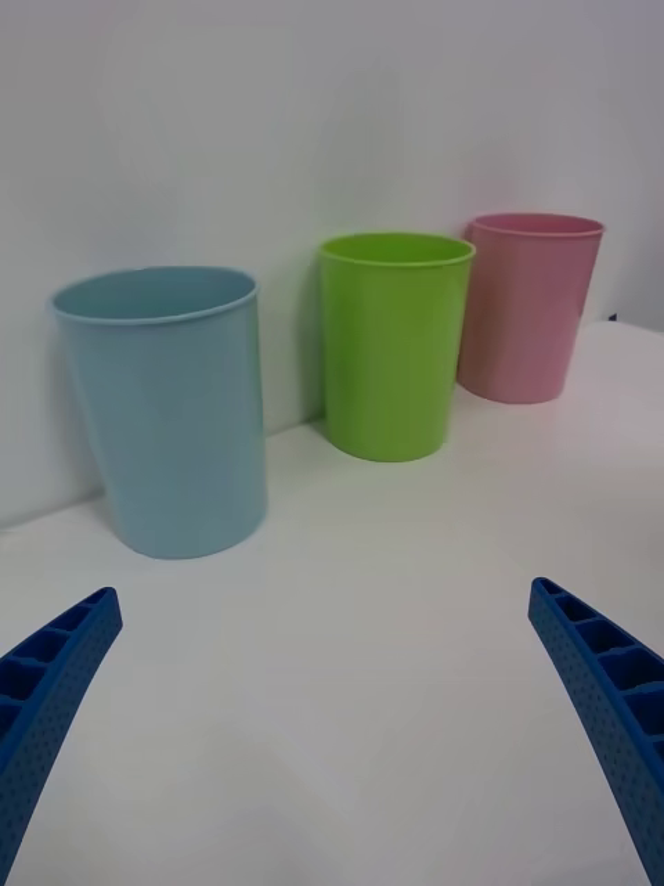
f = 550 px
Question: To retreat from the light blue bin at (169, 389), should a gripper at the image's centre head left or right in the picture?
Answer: Right

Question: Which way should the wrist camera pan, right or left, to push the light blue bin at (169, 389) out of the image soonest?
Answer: Right

